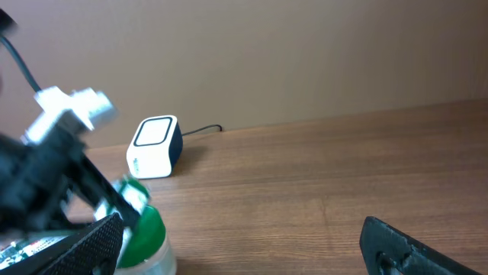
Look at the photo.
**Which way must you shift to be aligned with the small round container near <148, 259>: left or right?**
left

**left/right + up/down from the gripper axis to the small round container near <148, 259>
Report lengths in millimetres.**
91 mm to the left; 136 mm down

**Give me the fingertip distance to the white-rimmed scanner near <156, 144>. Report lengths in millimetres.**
approx. 423 mm

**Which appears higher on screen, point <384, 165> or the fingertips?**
point <384, 165>

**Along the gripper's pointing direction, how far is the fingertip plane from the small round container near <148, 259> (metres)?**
approx. 0.095 m

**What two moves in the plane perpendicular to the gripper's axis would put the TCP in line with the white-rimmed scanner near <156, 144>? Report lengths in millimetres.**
169 mm to the left; 144 mm down

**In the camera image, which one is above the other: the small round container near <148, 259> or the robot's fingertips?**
the robot's fingertips

